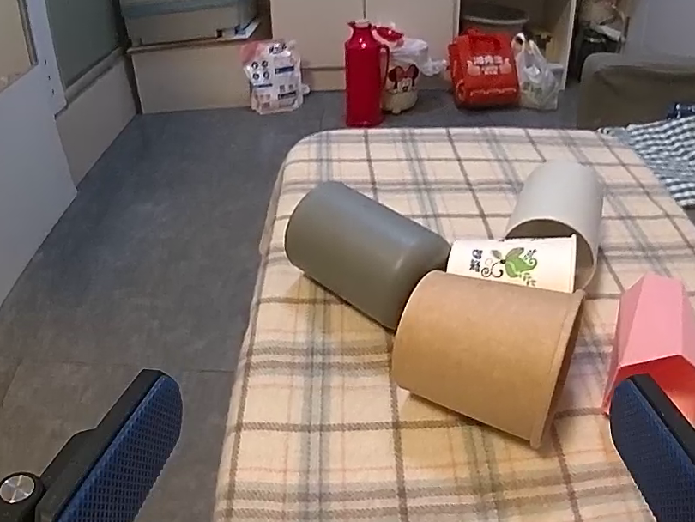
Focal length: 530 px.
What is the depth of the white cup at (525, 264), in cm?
33.3
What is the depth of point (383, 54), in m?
1.66
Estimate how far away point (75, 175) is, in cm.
147.5
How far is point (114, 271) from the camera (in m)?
1.15
